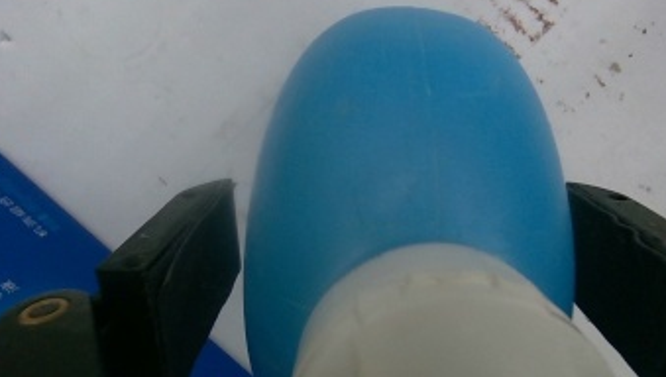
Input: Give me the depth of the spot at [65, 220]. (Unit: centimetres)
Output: 22.3 cm
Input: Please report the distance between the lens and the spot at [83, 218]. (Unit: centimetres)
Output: 23.1 cm
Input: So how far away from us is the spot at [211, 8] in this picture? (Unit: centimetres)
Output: 21.0 cm
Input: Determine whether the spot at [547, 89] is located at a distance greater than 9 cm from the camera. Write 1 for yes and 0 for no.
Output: 1
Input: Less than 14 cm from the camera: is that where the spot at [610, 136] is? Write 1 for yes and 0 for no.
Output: 0
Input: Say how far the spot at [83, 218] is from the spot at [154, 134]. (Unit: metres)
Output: 0.060 m
